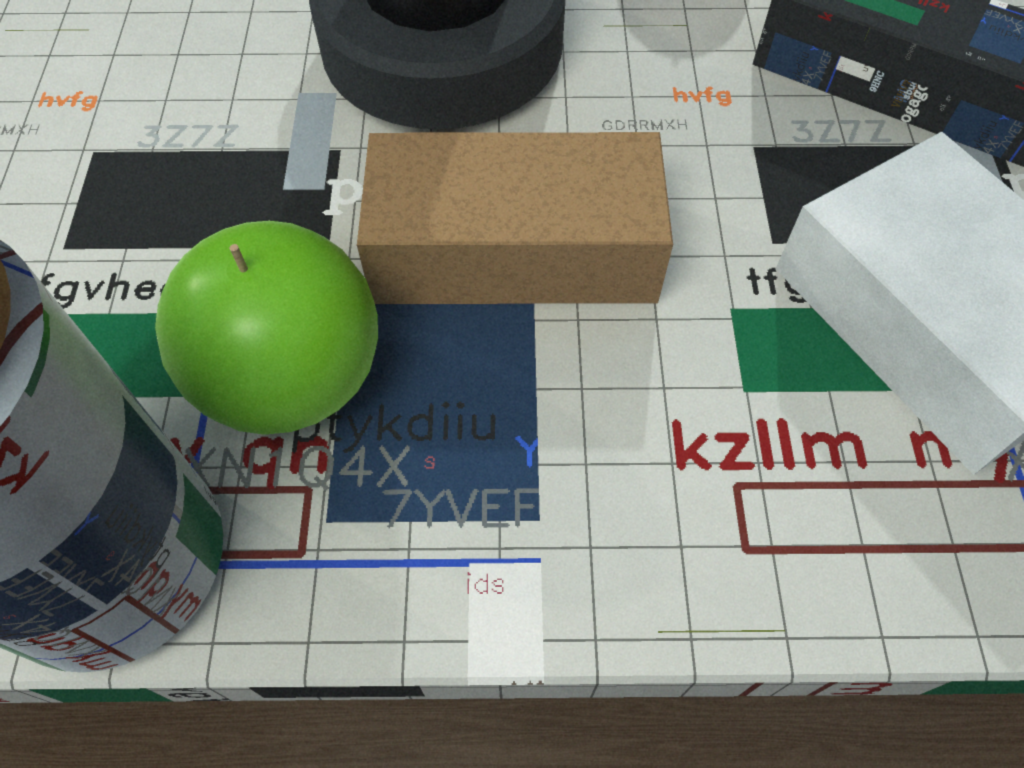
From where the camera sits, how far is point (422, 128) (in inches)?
14.63

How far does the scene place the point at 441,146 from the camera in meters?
0.316

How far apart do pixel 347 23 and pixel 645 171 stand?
0.464 feet

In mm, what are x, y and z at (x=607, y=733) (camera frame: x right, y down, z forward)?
(106, 387, 947)

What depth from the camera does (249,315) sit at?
24.9 centimetres

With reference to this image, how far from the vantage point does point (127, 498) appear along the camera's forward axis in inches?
8.19

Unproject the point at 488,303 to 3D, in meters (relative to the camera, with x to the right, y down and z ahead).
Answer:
(-0.009, -0.031, 0.325)

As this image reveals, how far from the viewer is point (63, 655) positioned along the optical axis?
0.236 meters

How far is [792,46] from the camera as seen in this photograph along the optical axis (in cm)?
37.2

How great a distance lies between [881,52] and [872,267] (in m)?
0.122

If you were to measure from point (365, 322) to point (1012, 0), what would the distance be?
360mm

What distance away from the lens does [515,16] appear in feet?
1.155

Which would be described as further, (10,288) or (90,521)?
(90,521)

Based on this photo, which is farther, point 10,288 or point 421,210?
point 421,210

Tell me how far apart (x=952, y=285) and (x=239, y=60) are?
1.032 ft

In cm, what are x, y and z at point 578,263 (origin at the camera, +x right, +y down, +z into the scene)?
(2.4, -4.3, 30.4)

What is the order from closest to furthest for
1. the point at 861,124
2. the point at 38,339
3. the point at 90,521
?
the point at 38,339 < the point at 90,521 < the point at 861,124

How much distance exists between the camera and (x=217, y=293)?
25.2 cm

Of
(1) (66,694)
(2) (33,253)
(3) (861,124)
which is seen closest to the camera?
(1) (66,694)

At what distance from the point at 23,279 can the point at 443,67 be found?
0.208 meters

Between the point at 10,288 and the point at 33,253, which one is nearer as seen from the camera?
the point at 10,288

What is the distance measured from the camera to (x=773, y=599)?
271mm

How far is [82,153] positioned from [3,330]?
0.784ft
